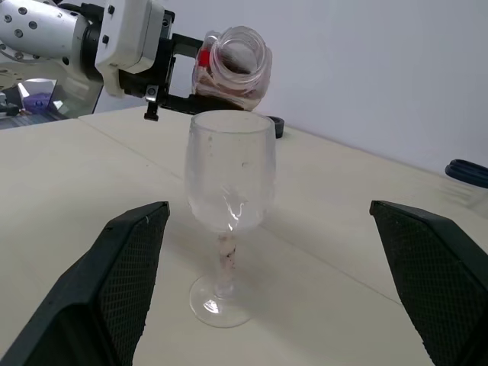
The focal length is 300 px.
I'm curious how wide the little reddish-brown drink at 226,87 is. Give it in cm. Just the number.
5.4
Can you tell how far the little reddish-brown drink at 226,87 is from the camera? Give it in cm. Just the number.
22.1
